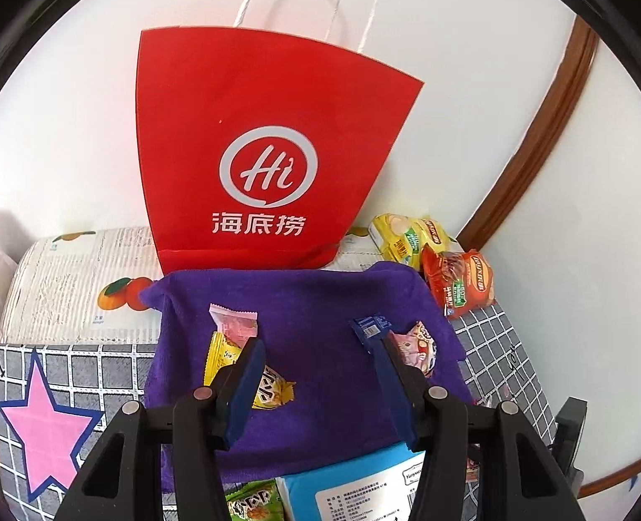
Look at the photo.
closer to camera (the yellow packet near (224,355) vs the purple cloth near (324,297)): yellow packet
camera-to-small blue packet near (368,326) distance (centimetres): 29.8
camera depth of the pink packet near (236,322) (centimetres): 24.9
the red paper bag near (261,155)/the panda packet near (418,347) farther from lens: panda packet
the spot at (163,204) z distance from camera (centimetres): 19.8
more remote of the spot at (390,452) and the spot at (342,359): spot at (342,359)
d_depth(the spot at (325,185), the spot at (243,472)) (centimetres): 9.5
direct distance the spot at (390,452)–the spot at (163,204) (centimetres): 29.4
